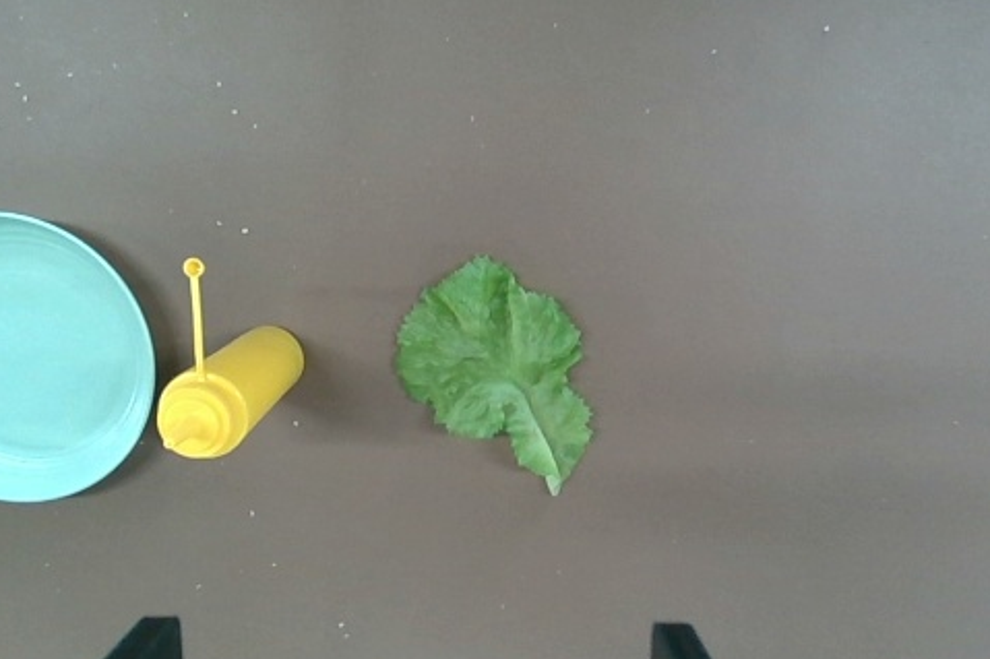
**Suppose the image were accidentally flipped horizontally. Would the yellow squeeze bottle at (220, 397) then show up to the left or right of the lettuce?**
right

**Which side of the gripper, left or right, faces toward the yellow squeeze bottle at (220, 397) in the camera image?**
left

